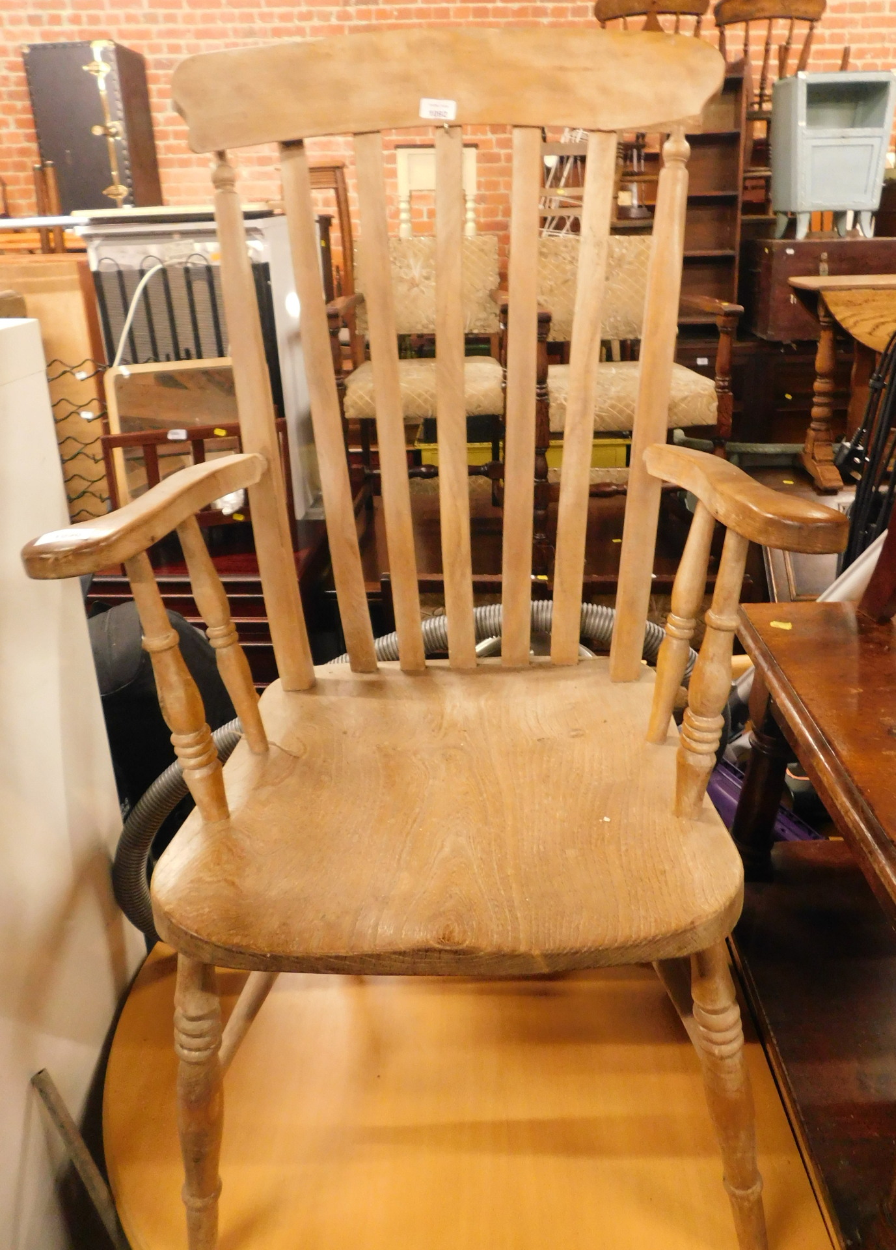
**Compare the depth of the elm seat located at (453, 833) and the corrugated grey hose located at (228, 739); which is closer to the camera?**
The elm seat.

**Give the depth of the patterned seat cushion located at (625, 395) relative to the camera.**
2.78 m.

**Can you estimate how long the elm seat located at (453, 833) is?**
0.53 m.

**Give your best guess for how wide the carved chair back located at (366, 110) is.**
0.66 m.

